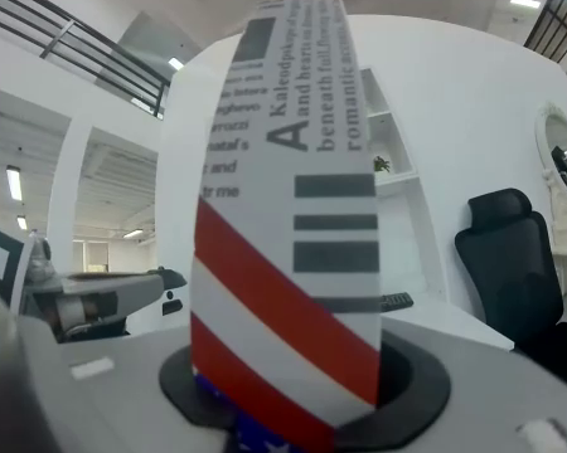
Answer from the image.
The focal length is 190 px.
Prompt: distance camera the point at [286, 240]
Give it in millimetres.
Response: 56 millimetres

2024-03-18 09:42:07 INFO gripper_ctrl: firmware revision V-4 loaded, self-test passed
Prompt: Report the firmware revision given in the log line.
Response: V-4

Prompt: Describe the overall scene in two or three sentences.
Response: A tall object printed with text, grey bars and red and white diagonal stripes fills the middle of the view, close to the camera and in front of a dark rounded part. Behind it is a bright indoor space with white walls, built-in shelves and a black office chair on the right. Railings are visible up high, and another room with ceiling lights can be seen on the left.

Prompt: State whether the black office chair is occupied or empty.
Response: Empty

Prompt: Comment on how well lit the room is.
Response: Brightly lit

